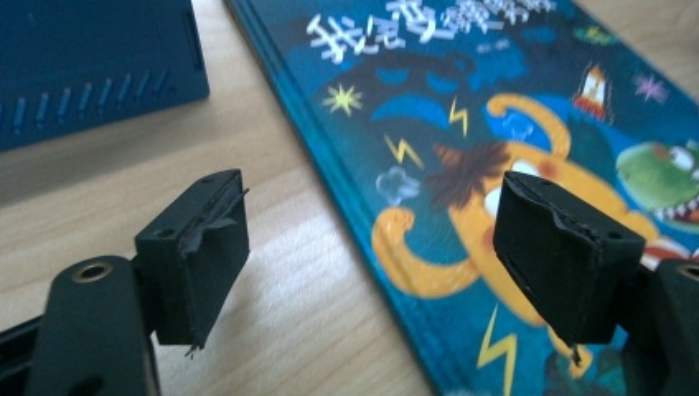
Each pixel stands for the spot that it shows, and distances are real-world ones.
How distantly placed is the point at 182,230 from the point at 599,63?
0.241 m

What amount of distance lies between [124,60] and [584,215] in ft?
0.486

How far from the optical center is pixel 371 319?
0.398 ft

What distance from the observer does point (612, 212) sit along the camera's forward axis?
0.497ft

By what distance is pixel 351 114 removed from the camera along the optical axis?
0.156 meters

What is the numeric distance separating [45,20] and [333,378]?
5.41 inches

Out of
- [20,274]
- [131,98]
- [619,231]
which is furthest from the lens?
[131,98]

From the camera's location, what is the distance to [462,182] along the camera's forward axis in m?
0.147

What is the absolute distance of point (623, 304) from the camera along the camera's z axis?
0.221ft

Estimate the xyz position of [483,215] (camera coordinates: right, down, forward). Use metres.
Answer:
(0.053, 0.007, 0.141)

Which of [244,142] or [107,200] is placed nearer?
[107,200]

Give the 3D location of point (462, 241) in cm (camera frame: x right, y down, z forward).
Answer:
(4.2, 1.6, 13.4)

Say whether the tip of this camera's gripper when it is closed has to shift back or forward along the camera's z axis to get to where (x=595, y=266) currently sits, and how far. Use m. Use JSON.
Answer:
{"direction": "back", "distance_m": 0.045}

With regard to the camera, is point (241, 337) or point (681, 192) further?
point (681, 192)

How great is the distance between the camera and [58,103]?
126 mm

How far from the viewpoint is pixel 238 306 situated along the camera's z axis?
11.6 cm

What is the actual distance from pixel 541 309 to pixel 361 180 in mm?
77

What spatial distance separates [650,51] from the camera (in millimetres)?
240

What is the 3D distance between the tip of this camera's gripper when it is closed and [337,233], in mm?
30

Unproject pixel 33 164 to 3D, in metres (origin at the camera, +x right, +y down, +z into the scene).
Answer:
(-0.115, -0.012, 0.129)

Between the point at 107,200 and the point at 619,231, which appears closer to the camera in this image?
the point at 619,231

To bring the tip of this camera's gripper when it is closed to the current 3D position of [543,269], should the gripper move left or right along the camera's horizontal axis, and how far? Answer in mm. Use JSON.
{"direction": "right", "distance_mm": 35}

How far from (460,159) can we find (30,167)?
16.5 cm

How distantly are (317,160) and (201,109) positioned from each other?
57mm

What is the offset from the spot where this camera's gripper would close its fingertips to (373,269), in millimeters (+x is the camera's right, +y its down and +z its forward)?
(-1, 23, 14)

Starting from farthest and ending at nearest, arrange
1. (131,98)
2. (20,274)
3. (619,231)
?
(131,98) > (20,274) > (619,231)

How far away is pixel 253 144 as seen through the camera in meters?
0.149
